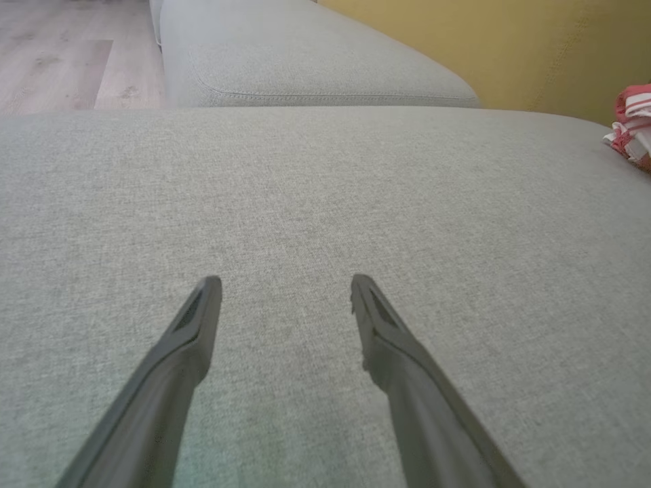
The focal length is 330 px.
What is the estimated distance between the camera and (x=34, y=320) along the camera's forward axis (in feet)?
0.377

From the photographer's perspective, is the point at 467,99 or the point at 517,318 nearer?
the point at 517,318

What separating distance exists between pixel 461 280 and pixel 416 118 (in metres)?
0.237

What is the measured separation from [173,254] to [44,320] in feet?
0.191

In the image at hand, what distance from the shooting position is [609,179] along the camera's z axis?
1.047 ft

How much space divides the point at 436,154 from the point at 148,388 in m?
0.271

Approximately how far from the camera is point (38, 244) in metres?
0.141

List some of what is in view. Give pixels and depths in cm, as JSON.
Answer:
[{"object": "yellow cushion", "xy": [516, 48], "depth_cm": 65.7}]

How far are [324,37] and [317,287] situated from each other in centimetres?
66.6

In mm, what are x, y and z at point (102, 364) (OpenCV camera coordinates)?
(-81, 44, 110)

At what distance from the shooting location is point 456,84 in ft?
2.181

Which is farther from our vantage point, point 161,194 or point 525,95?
point 525,95

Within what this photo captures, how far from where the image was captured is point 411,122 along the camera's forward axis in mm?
344

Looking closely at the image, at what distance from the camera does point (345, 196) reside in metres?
0.212

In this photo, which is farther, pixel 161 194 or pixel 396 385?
pixel 161 194

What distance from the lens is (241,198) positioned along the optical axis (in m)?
0.193

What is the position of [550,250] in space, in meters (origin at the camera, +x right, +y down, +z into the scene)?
(0.134, 0.004, 0.212)

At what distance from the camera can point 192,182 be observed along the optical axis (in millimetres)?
197
